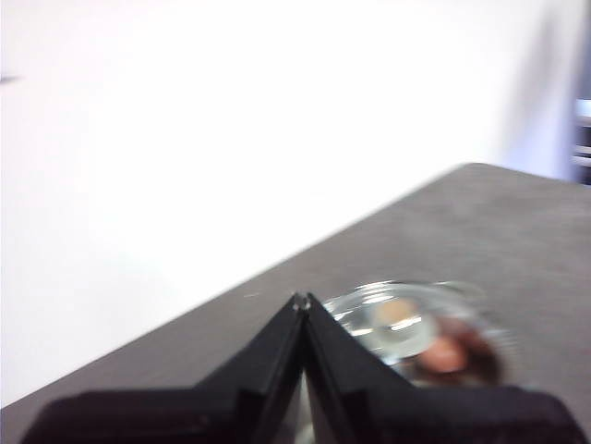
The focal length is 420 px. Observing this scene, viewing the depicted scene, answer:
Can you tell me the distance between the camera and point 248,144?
763 mm

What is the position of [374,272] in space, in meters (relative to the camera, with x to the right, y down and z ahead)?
(0.136, 0.093, 0.788)

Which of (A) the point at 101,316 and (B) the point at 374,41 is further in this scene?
(B) the point at 374,41

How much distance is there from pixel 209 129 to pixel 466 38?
65.9cm

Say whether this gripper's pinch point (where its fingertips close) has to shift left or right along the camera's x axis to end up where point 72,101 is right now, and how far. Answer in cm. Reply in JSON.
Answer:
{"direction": "left", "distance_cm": 31.0}

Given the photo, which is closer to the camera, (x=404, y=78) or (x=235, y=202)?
(x=235, y=202)

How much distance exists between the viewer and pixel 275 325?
0.106 meters

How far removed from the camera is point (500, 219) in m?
0.863

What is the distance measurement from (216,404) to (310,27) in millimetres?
783

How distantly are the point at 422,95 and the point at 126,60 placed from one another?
25.69 inches

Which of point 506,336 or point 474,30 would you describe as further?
point 474,30

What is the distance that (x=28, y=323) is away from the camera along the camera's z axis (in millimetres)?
650

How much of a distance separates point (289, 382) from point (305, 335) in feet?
0.041

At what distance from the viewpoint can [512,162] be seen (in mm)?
1290

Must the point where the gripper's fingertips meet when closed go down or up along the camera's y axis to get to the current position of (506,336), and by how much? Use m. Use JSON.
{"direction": "down", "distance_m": 0.093}

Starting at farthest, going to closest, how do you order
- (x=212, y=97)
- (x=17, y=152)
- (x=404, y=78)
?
(x=404, y=78)
(x=212, y=97)
(x=17, y=152)

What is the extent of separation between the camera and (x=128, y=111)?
0.618 metres

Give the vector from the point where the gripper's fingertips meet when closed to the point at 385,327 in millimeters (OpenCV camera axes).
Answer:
(84, 79, 290)

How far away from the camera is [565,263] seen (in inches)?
28.22

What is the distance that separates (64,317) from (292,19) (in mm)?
620

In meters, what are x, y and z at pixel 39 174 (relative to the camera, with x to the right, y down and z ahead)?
(-0.361, -0.067, 0.579)

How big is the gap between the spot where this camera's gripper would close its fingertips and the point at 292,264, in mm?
737

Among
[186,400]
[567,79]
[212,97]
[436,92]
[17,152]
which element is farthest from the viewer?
[567,79]

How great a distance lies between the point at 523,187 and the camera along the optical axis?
0.958 meters

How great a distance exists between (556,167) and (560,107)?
226 mm

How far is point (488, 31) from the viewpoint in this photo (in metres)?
1.008

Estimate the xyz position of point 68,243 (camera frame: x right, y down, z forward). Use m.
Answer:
(-0.354, 0.032, 0.640)
